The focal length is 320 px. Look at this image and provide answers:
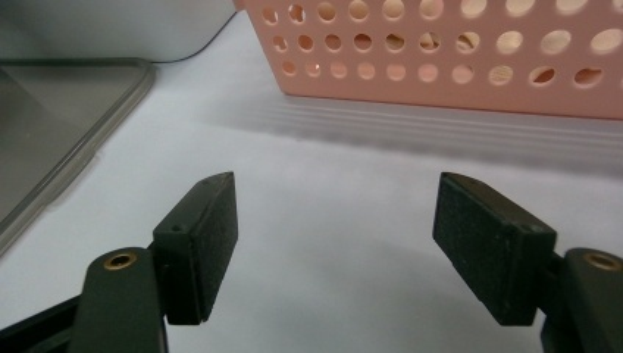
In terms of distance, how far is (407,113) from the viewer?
0.169 meters

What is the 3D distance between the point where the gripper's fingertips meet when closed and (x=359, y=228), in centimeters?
2.9

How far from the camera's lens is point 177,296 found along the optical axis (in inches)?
2.74

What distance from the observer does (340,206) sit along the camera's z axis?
143mm

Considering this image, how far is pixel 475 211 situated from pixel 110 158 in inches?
8.32

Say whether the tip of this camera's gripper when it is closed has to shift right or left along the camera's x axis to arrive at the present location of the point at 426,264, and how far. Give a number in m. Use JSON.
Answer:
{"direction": "right", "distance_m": 0.035}

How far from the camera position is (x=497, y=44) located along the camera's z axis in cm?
12.7

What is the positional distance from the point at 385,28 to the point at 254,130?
0.296 ft

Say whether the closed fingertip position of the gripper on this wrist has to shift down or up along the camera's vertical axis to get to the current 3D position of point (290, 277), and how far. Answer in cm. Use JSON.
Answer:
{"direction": "down", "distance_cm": 3.2}

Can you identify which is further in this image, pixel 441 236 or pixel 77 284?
pixel 77 284

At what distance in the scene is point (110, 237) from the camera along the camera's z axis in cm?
16.2

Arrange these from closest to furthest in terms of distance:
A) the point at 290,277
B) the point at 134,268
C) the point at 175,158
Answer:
the point at 134,268
the point at 290,277
the point at 175,158

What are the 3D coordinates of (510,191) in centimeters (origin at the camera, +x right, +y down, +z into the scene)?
(8.2, 0.6, 12.9)

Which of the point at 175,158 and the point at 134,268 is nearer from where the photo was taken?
the point at 134,268

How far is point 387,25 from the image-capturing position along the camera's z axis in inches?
5.42

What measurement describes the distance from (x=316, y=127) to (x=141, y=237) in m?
0.107

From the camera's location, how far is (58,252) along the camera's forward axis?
0.164 m

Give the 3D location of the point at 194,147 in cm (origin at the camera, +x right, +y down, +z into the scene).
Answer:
(-6.9, -1.8, 19.2)

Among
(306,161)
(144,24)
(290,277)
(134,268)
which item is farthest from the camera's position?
(144,24)

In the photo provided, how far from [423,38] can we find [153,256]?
13.4 cm

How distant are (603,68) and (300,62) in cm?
12.9

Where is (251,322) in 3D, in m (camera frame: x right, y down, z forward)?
(-0.022, 0.055, 0.120)

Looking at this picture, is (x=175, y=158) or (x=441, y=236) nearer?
(x=441, y=236)

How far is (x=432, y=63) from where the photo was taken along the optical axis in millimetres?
145

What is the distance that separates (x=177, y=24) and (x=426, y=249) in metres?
0.237

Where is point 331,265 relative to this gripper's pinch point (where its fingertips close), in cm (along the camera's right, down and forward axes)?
(0.0, 2.7, 1.5)

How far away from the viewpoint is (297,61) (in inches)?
6.80
